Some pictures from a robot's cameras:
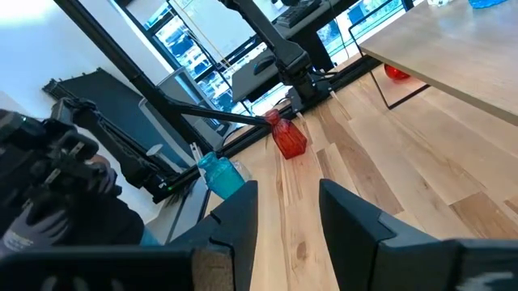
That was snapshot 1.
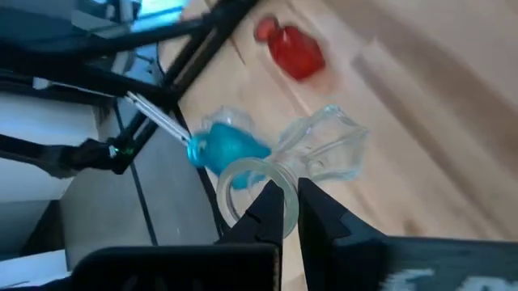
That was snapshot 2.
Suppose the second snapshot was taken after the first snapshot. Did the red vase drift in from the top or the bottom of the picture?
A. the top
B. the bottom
B. the bottom

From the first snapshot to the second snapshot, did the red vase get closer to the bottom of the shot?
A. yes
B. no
B. no

